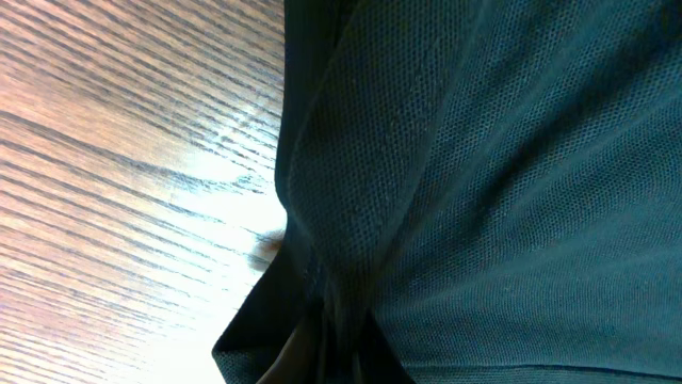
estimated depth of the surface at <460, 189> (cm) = 11
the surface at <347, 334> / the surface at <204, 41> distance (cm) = 8
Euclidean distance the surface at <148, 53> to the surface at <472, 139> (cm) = 9
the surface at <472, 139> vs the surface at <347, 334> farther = surface at <472, 139>
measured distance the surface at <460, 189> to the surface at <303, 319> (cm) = 6
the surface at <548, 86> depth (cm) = 9
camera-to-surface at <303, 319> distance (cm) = 8
